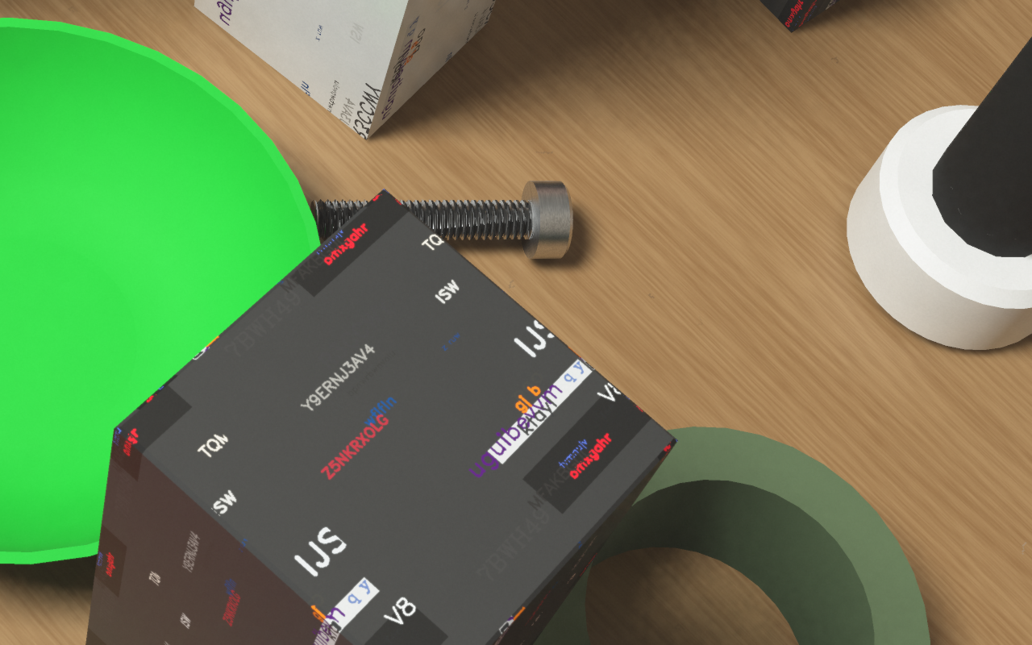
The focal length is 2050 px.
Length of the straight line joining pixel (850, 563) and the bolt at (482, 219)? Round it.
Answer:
Estimated: 0.15 metres.
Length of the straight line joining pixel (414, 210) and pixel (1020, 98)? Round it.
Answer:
Estimated: 0.17 metres.
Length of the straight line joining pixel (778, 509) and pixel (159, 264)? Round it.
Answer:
Estimated: 0.18 metres.
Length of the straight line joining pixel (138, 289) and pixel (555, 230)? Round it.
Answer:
Estimated: 0.12 metres.
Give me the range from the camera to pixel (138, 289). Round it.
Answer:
0.57 metres or so.
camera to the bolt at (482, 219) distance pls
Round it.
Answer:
About 0.59 metres from the camera.
